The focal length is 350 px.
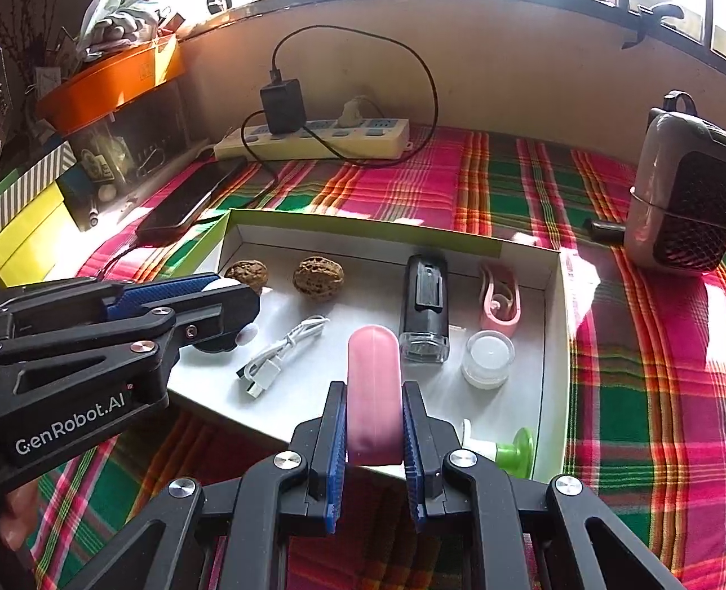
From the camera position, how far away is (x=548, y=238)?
25.0 cm

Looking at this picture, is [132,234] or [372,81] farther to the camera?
[372,81]

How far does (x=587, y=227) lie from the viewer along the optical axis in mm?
257

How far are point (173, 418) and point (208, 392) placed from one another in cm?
2.9

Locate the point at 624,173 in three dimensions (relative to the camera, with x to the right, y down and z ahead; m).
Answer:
(0.333, -0.159, 0.331)

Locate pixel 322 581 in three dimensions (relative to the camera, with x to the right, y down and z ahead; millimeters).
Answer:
(-19, 125, 113)

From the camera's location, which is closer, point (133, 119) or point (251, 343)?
point (251, 343)

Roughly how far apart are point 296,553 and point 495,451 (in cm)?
10.0

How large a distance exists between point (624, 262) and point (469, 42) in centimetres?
31.8

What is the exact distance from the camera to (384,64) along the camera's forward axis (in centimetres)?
39.0

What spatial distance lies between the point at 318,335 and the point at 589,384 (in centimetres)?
16.4

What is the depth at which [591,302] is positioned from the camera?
202 millimetres

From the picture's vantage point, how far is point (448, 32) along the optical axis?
0.333m

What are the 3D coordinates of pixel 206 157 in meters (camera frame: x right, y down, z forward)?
(-0.236, -0.208, 0.455)

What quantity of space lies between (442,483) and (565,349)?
0.354ft

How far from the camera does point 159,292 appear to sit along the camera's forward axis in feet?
0.431

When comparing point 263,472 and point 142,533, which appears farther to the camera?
point 263,472

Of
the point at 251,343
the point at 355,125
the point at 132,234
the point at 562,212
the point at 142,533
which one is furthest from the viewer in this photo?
the point at 355,125

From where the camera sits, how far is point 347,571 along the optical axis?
0.116m

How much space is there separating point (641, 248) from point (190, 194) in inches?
17.24

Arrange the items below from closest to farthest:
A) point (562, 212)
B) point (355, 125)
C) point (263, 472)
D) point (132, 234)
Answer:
1. point (263, 472)
2. point (562, 212)
3. point (132, 234)
4. point (355, 125)

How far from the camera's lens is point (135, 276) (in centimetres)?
27.4

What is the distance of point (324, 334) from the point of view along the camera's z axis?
8.11 inches
